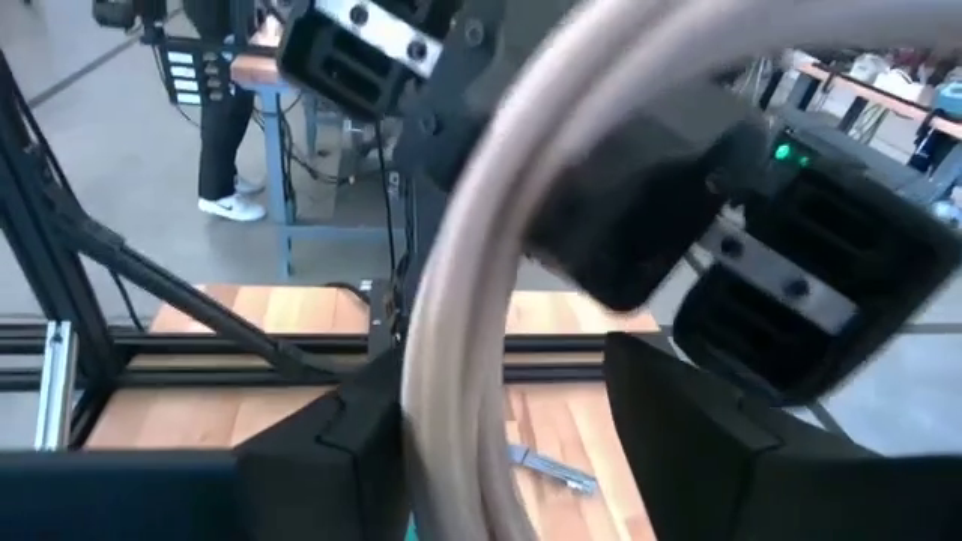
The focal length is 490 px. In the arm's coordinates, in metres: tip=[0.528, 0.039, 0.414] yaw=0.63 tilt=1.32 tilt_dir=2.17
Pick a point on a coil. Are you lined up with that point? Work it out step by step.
Coil: at (450, 301)
Where the gripper would land if lowered vertically: (526, 351)
Gap right in the image ≈ -0.019 m
Gap up in the image ≈ -0.018 m (measured in the arm's xy plane; from this camera angle, the point appears above the landing spot)
Image right, in the arm's axes = (cos(yaw), sin(yaw)) = (cos(0.63), sin(0.63)) = (0.808, 0.589)
Image up, in the arm's axes = (-sin(yaw), cos(yaw)) = (-0.589, 0.808)
Move = gap right × image right + gap up × image up = -0.019 × (0.808, 0.589) + (-0.018) × (-0.589, 0.808) = (-0.005, -0.026) m
New position = tip + move = (0.528, 0.039) + (-0.005, -0.026) = (0.523, 0.013) m
Length of the move = √((-0.005)² + (-0.026)²) = 0.026 m
Lined up (within 0.02 m)? 0.026 ≥ 0.02, so no
